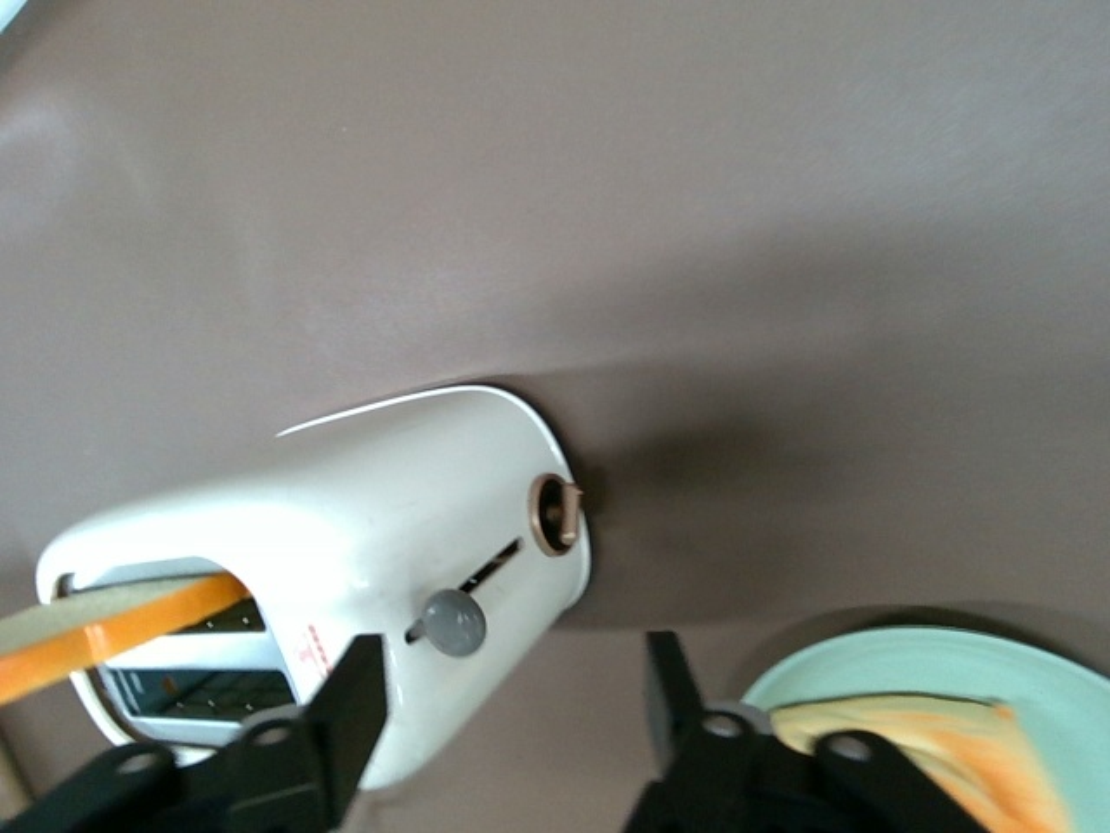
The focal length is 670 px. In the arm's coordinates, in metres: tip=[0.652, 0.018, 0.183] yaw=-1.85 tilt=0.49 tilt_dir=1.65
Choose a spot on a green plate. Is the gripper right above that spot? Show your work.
Green plate: at (1062, 701)
Where the gripper would land: (720, 424)
Offset right in the picture ≈ 0.151 m
Offset up in the picture ≈ -0.103 m
Picture right, in the arm's axes = (cos(yaw), sin(yaw)) = (cos(-1.85), sin(-1.85)) = (-0.276, -0.961)
Picture up, in the arm's axes = (-sin(yaw), cos(yaw)) = (0.961, -0.276)
Move = offset right * picture right + offset up * picture up = 0.151 * (-0.276, -0.961) + (-0.103) * (0.961, -0.276) = (-0.141, -0.117) m
Goal = tip + move = (0.652, 0.018) + (-0.141, -0.117) = (0.511, -0.099) m
Distance to move = sqrt((-0.141)^2 + (-0.117)^2) = 0.183 m
Lined up (within 0.02 m)? 0.183 >= 0.02, so no
